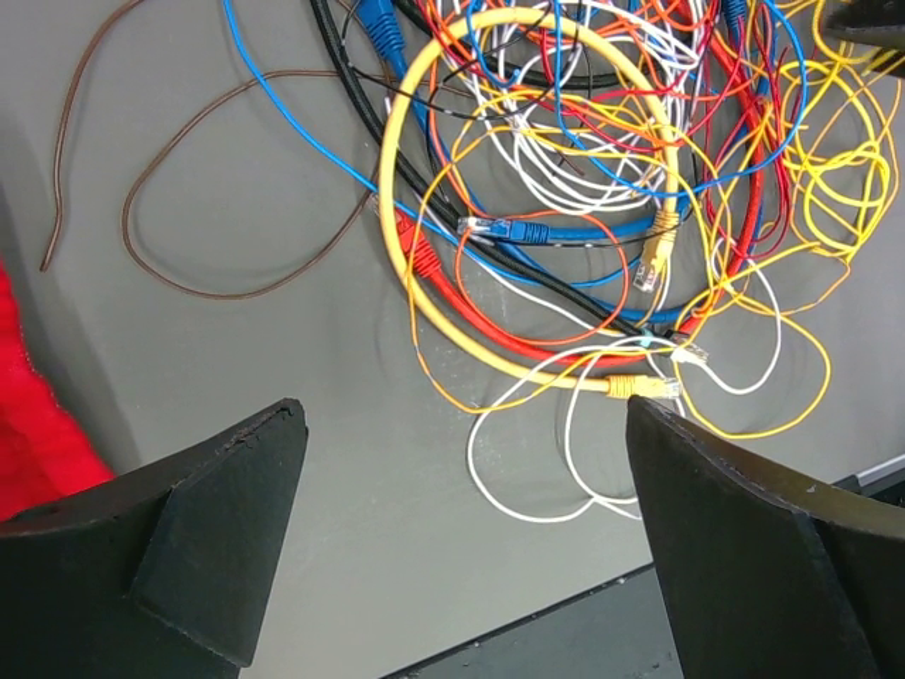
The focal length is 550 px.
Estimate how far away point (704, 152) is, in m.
0.309
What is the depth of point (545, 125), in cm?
27.0
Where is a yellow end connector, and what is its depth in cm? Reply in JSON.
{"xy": [658, 248], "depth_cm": 29.0}
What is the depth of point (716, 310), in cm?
32.4
